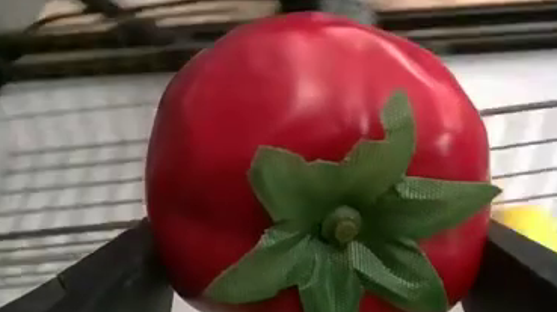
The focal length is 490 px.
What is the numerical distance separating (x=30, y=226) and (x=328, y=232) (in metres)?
0.443

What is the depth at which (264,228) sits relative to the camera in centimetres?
8.1

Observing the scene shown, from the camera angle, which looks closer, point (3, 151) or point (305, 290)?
point (305, 290)

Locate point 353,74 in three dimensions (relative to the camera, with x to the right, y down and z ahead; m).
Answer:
(0.012, -0.014, 0.081)

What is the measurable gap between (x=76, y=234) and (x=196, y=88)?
15.90 inches

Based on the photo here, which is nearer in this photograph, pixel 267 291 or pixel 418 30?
pixel 267 291

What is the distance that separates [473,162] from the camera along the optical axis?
0.280ft

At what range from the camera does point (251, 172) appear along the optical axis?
3.04 inches

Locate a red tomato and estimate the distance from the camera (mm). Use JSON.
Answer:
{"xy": [316, 183], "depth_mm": 78}

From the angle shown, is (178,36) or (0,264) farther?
(178,36)

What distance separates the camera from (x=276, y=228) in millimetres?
80

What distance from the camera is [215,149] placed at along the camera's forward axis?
8.0 centimetres

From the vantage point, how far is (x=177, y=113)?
86 mm

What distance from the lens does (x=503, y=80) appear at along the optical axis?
1.833ft

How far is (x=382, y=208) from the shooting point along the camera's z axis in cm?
8.1

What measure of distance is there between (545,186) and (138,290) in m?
0.457

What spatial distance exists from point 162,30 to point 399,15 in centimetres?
29.5

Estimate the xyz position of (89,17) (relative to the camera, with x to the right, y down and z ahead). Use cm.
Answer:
(-24.8, -18.2, 62.8)
